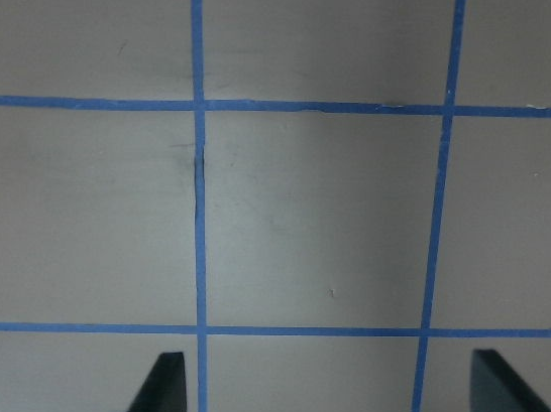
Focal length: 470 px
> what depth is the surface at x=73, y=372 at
0.523m from the camera.
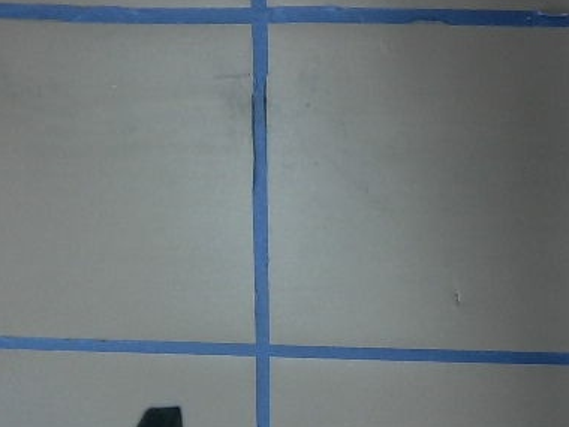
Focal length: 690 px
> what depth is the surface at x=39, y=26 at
0.453m from the camera.
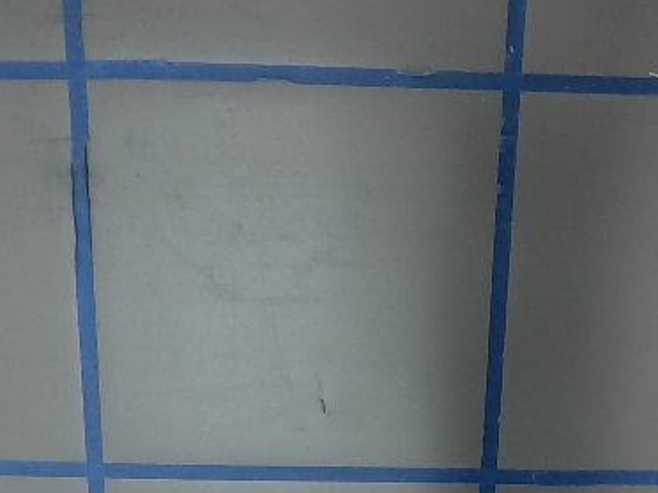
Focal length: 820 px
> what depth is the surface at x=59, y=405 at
0.503m from the camera.
